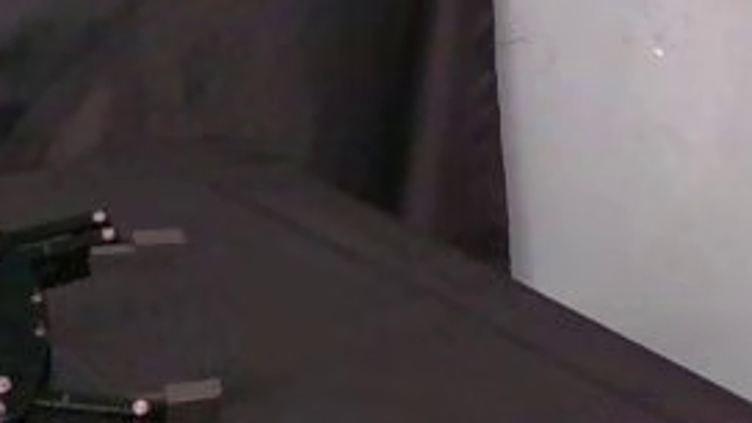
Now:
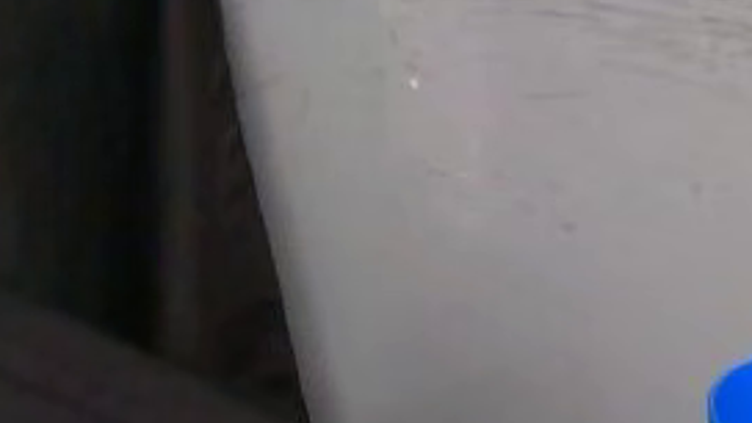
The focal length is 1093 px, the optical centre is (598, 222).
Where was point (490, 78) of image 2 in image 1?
[732, 54]
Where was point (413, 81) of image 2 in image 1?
[658, 50]
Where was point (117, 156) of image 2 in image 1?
[391, 87]
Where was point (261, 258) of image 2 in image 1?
[496, 191]
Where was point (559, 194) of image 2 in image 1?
out of view
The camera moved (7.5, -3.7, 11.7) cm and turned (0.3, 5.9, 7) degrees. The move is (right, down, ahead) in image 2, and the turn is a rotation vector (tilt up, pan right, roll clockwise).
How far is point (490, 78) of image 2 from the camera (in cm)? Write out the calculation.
Same point in image 1: (732, 54)
Lens distortion: small
Without the rotation = (732, 54) rotated by (-0.3, -5.9, -7) degrees = (598, 53)
Disparity in x = 598 − 490 = 108 px
Pixels from centre = 598 − 598 = 0 px
Depth = (focal length × move right − pixels from centre × move ahead) / disparity = (1093 × 7.5 − 0 × 11.7) / 108 = (8197.5 − 0) / 108 = 8197.5 / 108 = 75.9 cm
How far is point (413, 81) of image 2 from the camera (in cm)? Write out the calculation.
Same point in image 1: (658, 50)
Lens distortion: small
Without the rotation = (658, 50) rotated by (-0.3, -5.9, -7) degrees = (525, 57)
Disparity in x = 525 − 413 = 112 px
Pixels from centre = 525 − 598 = -73 px
Depth = (focal length × move right − pixels from centre × move ahead) / disparity = (1093 × 7.5 − (-73) × 11.7) / 112 = (8197.5 − (-854.1)) / 112 = 9051.6 / 112 = 80.8 cm
